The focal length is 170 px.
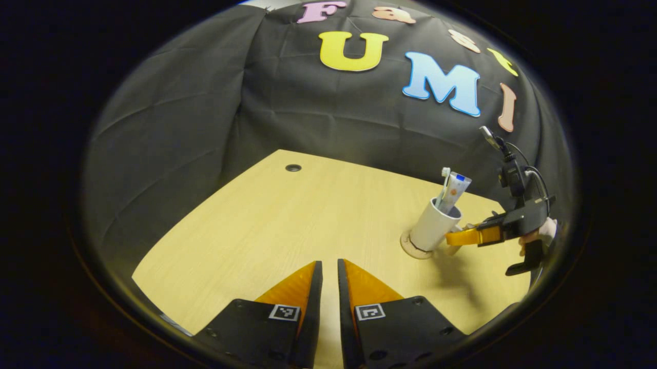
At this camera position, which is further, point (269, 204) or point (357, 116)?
point (357, 116)

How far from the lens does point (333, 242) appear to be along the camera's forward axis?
1.149ft

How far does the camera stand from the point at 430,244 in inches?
11.99

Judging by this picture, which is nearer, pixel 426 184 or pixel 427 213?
pixel 427 213

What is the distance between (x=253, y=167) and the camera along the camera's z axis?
62.4 centimetres

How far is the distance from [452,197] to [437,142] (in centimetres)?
53.7

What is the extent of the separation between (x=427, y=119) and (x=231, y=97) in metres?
1.087

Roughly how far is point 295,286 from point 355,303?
47mm

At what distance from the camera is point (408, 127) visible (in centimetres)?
65.8

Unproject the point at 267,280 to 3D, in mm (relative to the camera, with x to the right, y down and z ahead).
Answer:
(-113, 197, 244)

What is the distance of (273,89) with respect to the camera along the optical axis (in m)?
0.739

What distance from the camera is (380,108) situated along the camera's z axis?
0.658 m

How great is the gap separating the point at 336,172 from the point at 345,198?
0.576 feet

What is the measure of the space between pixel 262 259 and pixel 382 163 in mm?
696

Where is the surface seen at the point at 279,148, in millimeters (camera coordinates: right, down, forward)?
(-279, -250, 891)

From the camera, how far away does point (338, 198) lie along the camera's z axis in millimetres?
502

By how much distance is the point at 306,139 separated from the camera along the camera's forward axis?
82.5 centimetres

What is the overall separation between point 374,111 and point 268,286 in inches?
32.17

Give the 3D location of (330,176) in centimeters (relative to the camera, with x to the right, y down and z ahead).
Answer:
(0.7, -4.5, 61.5)

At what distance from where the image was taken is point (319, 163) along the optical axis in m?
0.706

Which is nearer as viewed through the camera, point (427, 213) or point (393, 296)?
point (393, 296)

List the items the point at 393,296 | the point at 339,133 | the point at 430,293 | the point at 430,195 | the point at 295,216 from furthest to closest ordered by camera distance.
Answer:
the point at 339,133 > the point at 430,195 > the point at 295,216 > the point at 430,293 > the point at 393,296

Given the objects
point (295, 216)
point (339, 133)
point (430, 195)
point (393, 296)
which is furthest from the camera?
point (339, 133)
